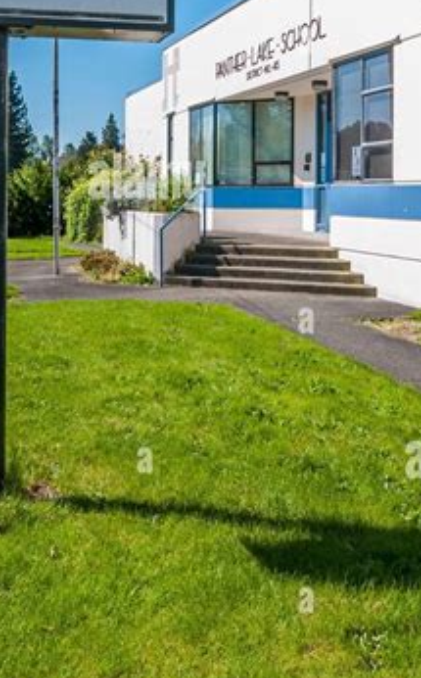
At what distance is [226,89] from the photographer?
1788 cm

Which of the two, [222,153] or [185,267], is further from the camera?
[222,153]

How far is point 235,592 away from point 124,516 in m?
0.87

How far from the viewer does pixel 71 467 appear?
4.72 meters

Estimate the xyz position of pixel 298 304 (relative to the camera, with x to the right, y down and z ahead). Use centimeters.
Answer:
(127, -53, 1098)

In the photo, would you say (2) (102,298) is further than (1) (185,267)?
No

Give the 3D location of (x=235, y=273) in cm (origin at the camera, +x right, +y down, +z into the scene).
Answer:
(43, -115, 1276)

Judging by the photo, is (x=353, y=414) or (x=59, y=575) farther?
(x=353, y=414)

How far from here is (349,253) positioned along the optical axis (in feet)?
42.1

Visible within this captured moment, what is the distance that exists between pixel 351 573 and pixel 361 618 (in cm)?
33

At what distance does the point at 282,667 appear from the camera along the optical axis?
3.07 m

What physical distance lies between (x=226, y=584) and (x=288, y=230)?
1401 centimetres

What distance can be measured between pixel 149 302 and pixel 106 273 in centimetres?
364

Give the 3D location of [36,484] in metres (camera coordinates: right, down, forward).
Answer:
(-1.03, 0.84, 4.47)

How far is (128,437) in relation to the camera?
5230 millimetres

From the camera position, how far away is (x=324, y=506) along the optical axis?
4345 millimetres

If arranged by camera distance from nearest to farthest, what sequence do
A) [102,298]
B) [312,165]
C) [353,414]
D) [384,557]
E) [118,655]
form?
[118,655]
[384,557]
[353,414]
[102,298]
[312,165]

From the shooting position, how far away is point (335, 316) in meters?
10.2

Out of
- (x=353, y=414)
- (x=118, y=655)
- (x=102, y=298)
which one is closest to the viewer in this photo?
(x=118, y=655)

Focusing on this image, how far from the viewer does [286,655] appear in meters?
3.14

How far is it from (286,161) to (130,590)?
1459cm

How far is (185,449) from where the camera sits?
505 cm

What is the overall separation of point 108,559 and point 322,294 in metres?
8.83
